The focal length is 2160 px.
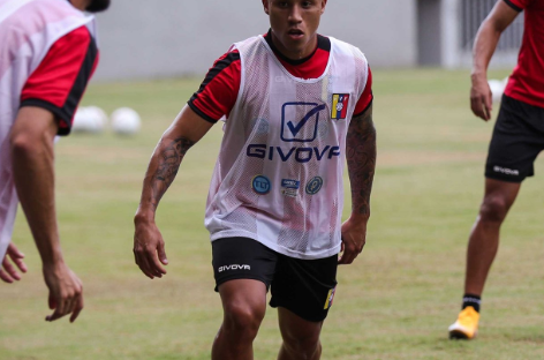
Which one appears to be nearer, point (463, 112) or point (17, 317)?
point (17, 317)

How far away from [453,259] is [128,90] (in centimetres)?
5115

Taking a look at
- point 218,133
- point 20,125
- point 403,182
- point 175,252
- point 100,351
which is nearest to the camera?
point 20,125

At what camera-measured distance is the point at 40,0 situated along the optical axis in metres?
7.29

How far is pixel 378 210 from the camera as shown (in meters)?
29.0

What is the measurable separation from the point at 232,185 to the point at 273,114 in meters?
0.42

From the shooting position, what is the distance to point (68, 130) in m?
7.17

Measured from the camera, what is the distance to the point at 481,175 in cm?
3367

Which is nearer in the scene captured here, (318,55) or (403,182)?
(318,55)

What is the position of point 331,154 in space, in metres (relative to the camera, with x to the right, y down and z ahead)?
(0.28, -0.12, 10.13)

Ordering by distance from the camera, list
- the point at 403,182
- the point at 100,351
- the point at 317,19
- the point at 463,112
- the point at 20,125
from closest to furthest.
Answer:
the point at 20,125 → the point at 317,19 → the point at 100,351 → the point at 403,182 → the point at 463,112

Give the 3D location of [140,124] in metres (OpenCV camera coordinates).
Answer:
(-3.25, -1.38, 53.21)

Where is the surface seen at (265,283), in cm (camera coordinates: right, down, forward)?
(-3, 46, 971)

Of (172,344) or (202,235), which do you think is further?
(202,235)

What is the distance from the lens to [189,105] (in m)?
9.84

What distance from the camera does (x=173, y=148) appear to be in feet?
31.8

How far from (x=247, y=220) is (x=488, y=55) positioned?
5.31 meters

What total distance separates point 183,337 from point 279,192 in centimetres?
727

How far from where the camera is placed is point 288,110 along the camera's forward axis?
9929 mm

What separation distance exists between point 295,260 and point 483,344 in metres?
5.10

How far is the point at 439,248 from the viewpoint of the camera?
23432 mm

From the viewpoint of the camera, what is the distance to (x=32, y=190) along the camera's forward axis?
22.6 feet

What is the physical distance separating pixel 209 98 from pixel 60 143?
37.4 metres
